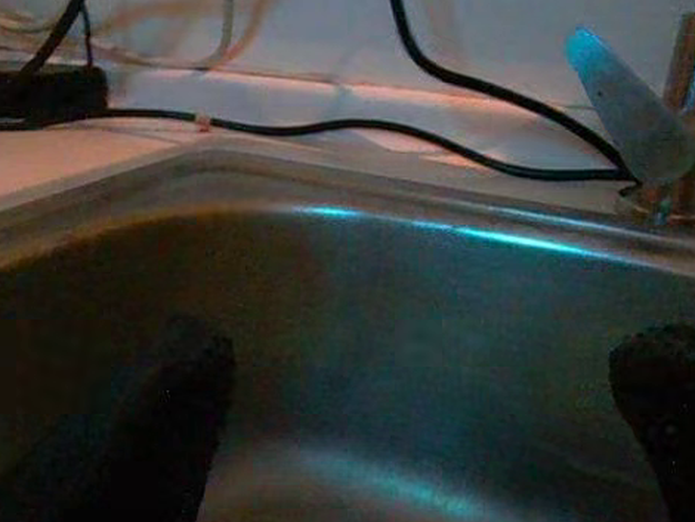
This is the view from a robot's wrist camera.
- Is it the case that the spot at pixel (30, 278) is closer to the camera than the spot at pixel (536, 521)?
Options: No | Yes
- Yes
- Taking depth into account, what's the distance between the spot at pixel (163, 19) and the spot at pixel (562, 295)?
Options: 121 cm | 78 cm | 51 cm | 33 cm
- 33 cm
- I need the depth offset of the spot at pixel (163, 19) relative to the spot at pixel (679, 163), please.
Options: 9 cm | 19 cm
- 19 cm
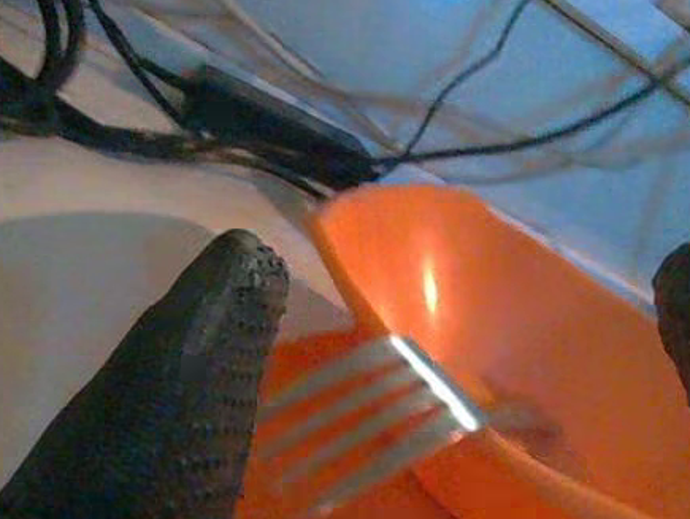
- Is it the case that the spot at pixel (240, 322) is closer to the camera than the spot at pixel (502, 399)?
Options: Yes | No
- Yes
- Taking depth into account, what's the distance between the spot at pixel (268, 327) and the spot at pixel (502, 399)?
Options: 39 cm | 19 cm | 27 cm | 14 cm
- 19 cm
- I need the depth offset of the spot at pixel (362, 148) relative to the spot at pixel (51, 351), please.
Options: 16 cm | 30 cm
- 30 cm
